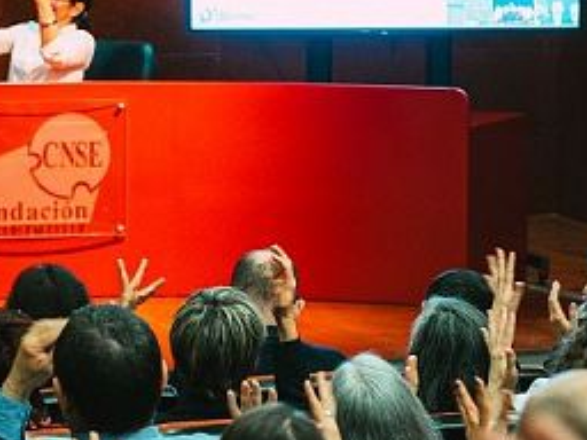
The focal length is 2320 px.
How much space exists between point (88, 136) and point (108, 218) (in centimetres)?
34

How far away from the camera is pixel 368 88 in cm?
956

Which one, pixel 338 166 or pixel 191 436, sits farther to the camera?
pixel 338 166

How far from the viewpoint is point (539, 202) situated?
1313 centimetres

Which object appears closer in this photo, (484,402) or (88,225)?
(484,402)

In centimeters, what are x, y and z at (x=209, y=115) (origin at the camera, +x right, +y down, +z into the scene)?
(-34, -43, 959)

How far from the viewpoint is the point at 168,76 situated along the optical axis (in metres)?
12.6

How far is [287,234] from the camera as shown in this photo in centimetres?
956

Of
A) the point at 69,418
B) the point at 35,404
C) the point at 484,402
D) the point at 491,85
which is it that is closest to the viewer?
the point at 484,402

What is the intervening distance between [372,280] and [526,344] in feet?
3.03

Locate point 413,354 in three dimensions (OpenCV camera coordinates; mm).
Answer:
(271, 302, 5223)

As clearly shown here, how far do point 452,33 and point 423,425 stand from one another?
20.9 ft

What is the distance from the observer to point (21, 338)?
17.1 feet

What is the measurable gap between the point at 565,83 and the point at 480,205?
3.81 metres

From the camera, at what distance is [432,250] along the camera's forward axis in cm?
934

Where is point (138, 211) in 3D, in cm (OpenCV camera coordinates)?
(-62, -3, 945)

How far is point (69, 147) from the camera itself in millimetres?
9313

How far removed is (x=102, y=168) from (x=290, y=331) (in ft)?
12.3

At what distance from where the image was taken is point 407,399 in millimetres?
4180

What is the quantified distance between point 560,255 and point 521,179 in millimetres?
2021

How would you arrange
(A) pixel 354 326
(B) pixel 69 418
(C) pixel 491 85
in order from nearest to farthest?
(B) pixel 69 418 → (A) pixel 354 326 → (C) pixel 491 85

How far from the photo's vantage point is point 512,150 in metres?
9.66
